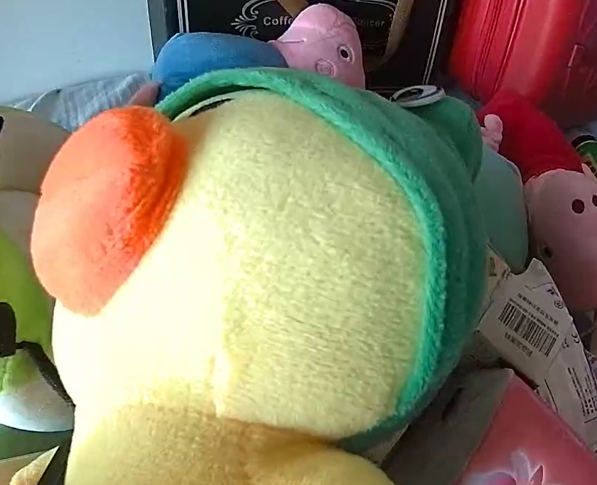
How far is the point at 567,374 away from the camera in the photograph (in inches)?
7.20

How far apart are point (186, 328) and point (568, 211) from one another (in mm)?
237

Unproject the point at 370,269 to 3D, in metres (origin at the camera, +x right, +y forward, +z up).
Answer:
(0.013, 0.079, -0.004)

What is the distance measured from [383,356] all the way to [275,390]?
0.020 m

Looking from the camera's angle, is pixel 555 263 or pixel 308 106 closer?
pixel 308 106

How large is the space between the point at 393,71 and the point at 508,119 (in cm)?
15.4

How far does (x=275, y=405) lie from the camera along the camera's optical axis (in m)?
0.075

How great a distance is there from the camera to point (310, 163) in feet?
0.275

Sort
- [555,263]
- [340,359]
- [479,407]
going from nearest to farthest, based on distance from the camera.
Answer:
[340,359]
[479,407]
[555,263]

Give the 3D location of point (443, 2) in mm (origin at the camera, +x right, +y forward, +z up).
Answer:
(155, 389, 243)

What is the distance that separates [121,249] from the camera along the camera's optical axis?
81 mm

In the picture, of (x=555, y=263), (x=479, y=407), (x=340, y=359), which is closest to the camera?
(x=340, y=359)

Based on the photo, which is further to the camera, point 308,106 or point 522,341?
point 522,341

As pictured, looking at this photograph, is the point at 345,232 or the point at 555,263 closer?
the point at 345,232

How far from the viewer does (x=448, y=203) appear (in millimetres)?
87

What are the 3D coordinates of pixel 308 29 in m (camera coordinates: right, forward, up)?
(0.016, 0.335, 0.172)

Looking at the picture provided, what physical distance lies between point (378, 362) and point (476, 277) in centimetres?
3.3

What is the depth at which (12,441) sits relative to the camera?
18.3cm

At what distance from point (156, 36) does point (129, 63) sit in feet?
0.298

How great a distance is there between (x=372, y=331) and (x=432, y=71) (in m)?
0.449

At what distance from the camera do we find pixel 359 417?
0.255 feet

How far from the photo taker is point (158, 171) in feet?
0.267

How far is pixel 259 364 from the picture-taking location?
0.246 ft
